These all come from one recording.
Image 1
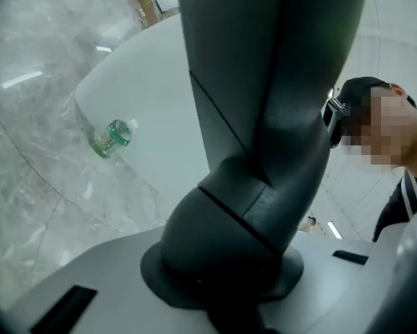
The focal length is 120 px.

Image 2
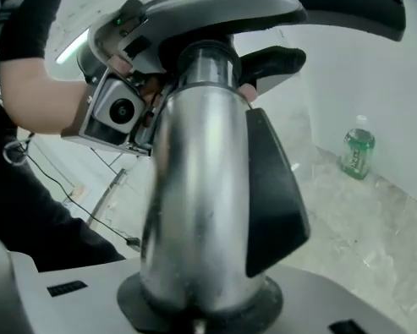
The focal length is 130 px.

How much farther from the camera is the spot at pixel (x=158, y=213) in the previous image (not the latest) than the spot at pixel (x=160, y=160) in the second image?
583 mm
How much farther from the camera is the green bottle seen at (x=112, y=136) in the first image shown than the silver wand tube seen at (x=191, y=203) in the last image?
321 mm
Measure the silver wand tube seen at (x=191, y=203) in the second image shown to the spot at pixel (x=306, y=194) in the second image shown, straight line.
492 mm
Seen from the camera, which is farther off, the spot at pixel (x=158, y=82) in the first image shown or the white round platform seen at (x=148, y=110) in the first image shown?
the white round platform seen at (x=148, y=110) in the first image shown
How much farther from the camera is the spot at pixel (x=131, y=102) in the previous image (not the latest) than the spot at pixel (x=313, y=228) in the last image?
84 mm
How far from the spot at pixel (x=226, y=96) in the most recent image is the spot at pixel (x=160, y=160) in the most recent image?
50 mm
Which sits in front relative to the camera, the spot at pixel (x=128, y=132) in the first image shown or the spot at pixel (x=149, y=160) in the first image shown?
the spot at pixel (x=128, y=132) in the first image shown
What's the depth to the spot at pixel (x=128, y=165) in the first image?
561 mm
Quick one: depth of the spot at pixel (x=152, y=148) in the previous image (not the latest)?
518 mm
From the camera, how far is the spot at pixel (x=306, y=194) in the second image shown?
386 mm
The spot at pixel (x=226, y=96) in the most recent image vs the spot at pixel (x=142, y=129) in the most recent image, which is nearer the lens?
the spot at pixel (x=226, y=96) in the most recent image
